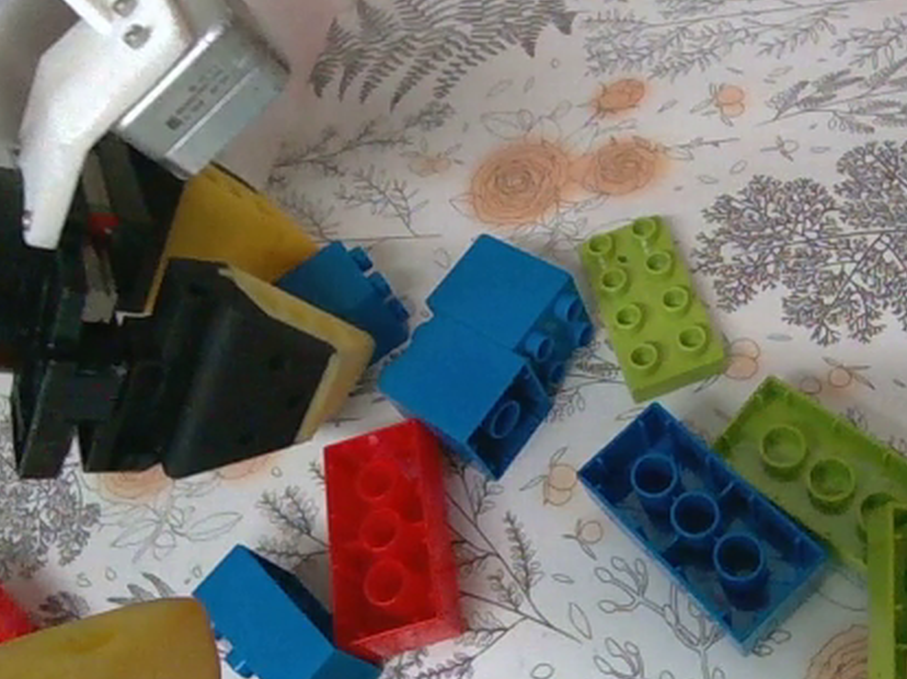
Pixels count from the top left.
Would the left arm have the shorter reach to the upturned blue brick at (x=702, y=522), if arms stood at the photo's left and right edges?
no

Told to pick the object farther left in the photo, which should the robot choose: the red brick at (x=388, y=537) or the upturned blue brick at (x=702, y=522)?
the red brick

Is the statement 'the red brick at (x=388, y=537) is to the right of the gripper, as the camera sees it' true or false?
false

